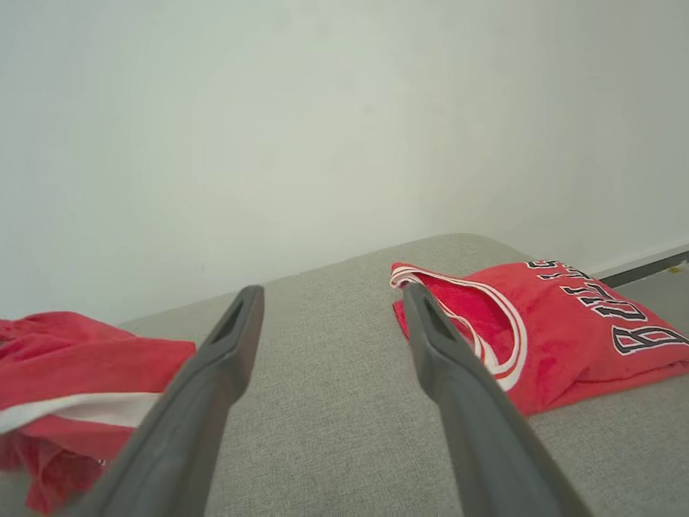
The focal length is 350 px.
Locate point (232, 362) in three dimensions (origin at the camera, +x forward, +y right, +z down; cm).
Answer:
(8.2, -2.7, 2.5)

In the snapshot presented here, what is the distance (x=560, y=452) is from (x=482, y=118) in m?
0.606

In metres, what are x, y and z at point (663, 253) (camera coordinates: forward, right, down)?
(0.832, 0.784, -0.013)

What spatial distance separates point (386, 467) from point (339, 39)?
610 mm

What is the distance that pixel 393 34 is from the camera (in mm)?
594

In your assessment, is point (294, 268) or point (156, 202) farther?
point (294, 268)

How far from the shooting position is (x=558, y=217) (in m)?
0.758

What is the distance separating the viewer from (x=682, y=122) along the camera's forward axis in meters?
0.739

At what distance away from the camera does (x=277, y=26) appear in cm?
56.3

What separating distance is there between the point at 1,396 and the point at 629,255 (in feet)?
3.588

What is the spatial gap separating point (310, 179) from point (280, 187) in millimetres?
56

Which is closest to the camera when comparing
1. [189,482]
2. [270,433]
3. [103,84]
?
[189,482]

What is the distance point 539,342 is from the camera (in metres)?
0.252

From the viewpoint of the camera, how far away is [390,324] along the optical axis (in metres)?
0.345

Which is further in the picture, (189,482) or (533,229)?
(533,229)

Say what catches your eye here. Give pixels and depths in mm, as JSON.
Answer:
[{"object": "garment", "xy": [52, 366], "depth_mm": 188}]

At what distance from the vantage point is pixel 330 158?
63.8 centimetres

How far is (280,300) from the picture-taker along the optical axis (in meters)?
0.435
